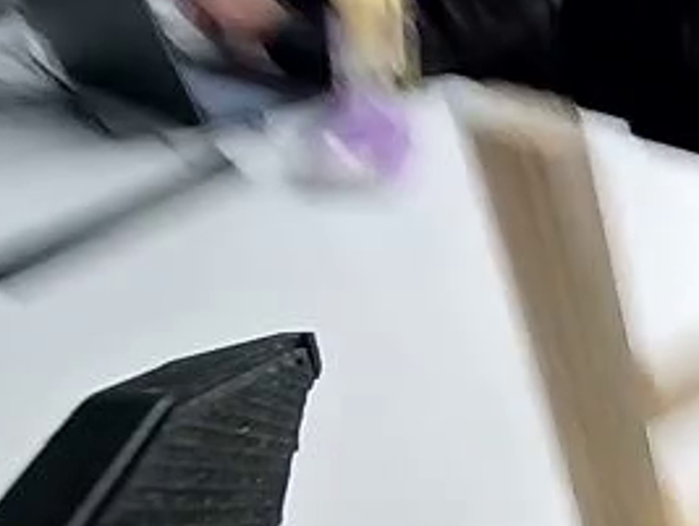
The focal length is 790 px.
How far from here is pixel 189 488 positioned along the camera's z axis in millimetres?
73

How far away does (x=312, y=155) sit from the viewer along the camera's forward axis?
0.780 metres

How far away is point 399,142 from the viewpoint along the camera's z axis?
2.608 feet

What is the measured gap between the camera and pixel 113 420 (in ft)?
0.241

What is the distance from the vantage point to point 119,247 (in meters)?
0.698

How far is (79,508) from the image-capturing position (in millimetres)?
63

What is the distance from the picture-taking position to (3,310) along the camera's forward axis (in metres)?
0.614

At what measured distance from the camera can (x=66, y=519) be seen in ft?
0.205
